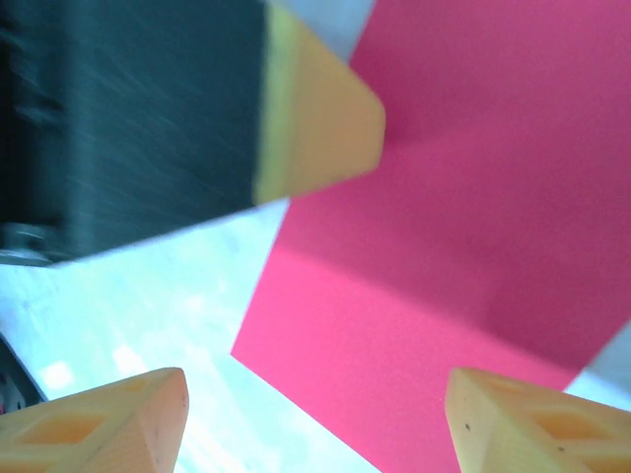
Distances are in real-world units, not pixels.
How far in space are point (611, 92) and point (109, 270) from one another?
9.44 inches

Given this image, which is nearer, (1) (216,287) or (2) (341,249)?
(2) (341,249)

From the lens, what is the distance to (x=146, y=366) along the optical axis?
0.716 ft

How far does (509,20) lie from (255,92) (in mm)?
81

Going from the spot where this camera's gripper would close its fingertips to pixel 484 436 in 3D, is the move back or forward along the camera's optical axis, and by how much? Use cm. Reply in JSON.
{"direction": "back", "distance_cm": 1.9}

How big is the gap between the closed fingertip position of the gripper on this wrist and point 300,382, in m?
0.07

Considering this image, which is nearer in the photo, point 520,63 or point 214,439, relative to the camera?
point 520,63

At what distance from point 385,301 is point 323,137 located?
0.07 metres

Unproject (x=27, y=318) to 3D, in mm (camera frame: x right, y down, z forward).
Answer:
(-229, 62, 304)

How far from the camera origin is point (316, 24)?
0.430 ft

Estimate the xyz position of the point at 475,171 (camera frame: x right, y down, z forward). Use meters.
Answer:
(0.045, -0.020, 0.110)

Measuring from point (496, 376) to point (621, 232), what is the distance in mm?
49

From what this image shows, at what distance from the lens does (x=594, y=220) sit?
0.315 ft

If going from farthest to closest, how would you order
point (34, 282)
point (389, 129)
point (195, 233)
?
point (34, 282), point (195, 233), point (389, 129)

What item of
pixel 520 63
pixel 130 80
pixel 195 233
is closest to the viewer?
pixel 130 80

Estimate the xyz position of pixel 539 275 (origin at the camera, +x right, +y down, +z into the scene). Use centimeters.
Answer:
(6.1, 0.9, 10.4)

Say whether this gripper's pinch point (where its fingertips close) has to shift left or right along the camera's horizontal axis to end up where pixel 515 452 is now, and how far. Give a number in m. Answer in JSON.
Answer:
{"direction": "right", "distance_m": 0.032}

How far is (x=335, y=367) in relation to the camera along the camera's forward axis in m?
0.15

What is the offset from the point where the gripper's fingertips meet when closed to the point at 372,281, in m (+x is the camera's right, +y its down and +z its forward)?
(0.019, -0.021, 0.039)

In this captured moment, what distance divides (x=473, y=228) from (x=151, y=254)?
159mm

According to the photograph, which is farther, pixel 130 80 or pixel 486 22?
pixel 486 22

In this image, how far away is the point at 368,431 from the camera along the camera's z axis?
5.57 inches

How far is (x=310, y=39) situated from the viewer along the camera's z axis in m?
0.06

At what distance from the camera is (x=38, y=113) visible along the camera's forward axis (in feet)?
0.20

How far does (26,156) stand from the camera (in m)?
0.06

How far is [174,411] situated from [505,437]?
67mm

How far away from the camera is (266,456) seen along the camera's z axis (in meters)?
0.17
